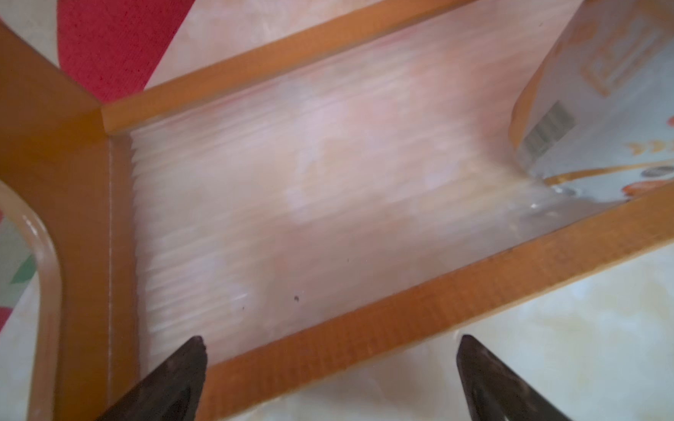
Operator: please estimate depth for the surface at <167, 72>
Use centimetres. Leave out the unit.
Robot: 20.7
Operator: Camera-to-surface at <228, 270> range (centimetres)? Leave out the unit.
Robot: 13.8
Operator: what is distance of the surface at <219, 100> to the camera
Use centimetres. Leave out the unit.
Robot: 18.1
